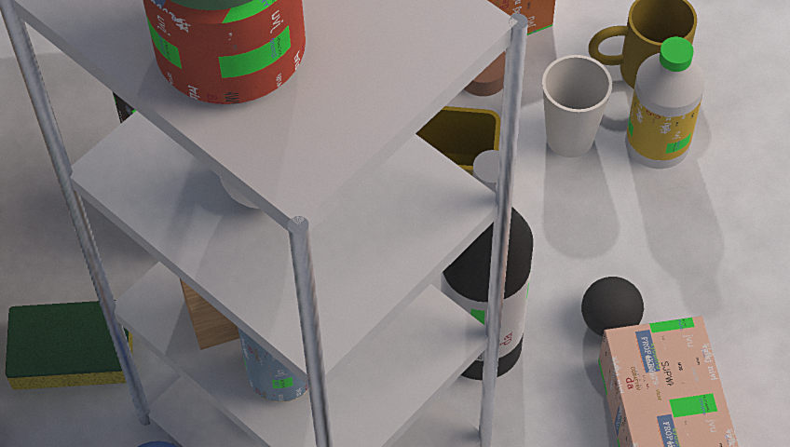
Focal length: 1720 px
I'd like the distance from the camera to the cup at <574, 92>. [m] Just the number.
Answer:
1.67
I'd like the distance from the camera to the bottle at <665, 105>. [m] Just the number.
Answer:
1.59
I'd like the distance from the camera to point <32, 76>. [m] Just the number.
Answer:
1.08
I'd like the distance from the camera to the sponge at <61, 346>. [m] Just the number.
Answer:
1.55
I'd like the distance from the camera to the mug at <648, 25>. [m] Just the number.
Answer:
1.73
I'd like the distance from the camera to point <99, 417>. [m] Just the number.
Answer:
1.55
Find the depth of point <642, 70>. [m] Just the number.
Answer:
1.60
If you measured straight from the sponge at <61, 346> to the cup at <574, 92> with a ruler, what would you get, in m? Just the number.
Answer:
0.55
